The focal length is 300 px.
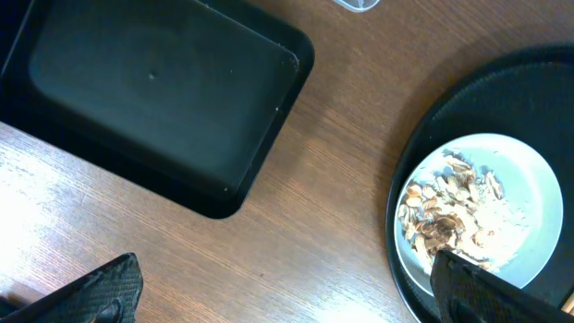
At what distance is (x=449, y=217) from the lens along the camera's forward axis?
31.6cm

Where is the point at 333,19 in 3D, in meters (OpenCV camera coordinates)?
(0.046, -0.143, 0.301)

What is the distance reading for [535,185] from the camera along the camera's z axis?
1.060 ft

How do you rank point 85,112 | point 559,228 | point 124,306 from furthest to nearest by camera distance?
point 559,228
point 85,112
point 124,306

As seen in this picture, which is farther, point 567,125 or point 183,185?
point 567,125

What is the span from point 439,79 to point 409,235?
16.9cm

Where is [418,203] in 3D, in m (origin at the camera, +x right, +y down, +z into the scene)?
(0.139, 0.045, 0.316)

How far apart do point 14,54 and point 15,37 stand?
1.6 cm

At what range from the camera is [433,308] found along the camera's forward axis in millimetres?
340

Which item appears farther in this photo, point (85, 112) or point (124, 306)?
point (85, 112)

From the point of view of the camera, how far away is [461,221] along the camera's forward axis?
318mm

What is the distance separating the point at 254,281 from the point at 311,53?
244 mm

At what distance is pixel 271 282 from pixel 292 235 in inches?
2.29

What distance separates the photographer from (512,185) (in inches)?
12.81

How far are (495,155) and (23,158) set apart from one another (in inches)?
19.21

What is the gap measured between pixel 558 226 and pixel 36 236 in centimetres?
54.8

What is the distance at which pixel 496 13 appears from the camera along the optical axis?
1.024 ft

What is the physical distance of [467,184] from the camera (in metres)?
0.318

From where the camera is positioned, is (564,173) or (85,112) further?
(564,173)

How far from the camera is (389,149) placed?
12.60 inches

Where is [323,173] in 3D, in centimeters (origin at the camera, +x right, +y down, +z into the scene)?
(3.8, 1.3, 31.8)

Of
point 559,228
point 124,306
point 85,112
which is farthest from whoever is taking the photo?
point 559,228

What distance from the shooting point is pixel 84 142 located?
0.292 meters
